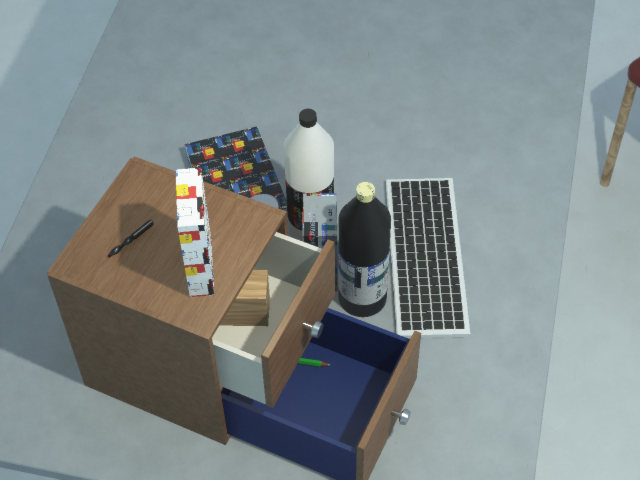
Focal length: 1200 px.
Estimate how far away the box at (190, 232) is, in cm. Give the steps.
Physical size: about 4.4 cm
Edge pixels: (179, 234), (209, 230)
Apparent size = sqrt((209 - 179)^2 + (234 - 230)^2) = 30 px
Depth = focal length * physical size / apparent size = 1200 * 4.4 / 30 = 176.0 cm
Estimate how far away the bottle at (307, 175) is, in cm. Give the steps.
Physical size: about 8.5 cm
Edge pixels: (285, 175), (333, 175)
Apparent size = 333 - 285 = 48 px
Depth = focal length * physical size / apparent size = 1200 * 8.5 / 48 = 212.5 cm
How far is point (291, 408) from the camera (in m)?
2.04
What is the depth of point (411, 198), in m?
2.31
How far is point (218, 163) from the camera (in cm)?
234.1
